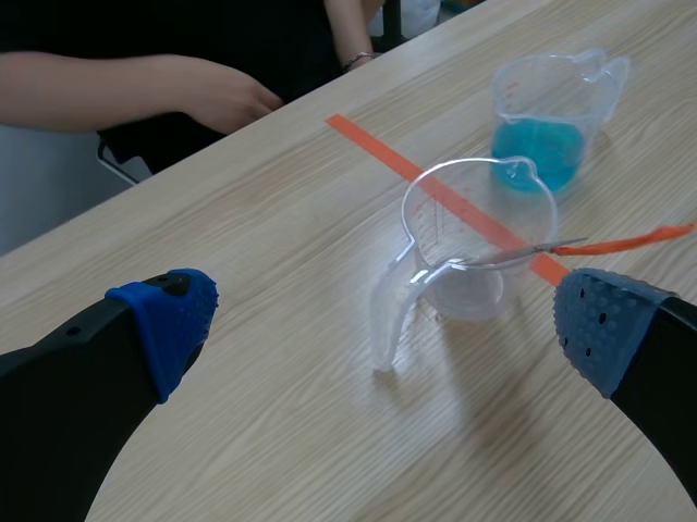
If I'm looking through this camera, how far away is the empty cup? The empty cup sits about 35.8 cm away.
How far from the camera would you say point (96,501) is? It's about 27.1 cm away.
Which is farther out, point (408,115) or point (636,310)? The farther one is point (408,115).
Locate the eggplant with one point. The camera can't see the eggplant from here.
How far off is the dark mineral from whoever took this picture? The camera can't see the dark mineral from here.
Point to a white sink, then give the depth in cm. I don't see a white sink.
